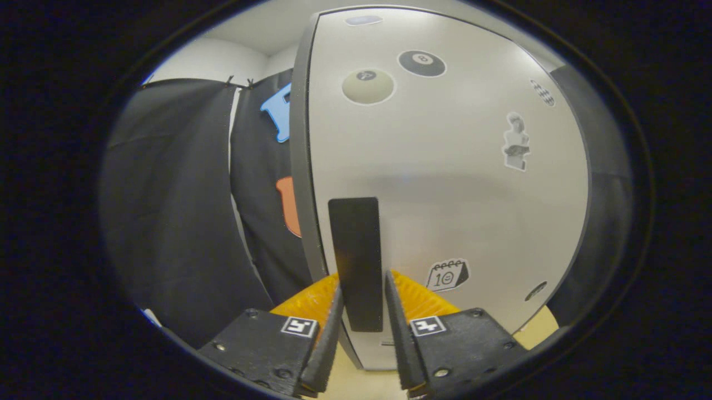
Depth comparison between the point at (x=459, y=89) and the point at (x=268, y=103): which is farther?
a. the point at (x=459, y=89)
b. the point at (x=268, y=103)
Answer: b.
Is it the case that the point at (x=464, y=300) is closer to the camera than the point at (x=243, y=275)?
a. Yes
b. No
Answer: a.
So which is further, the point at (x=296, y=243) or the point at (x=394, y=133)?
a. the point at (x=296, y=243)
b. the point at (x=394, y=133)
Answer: a.
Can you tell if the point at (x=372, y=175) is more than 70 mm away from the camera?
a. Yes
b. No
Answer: a.
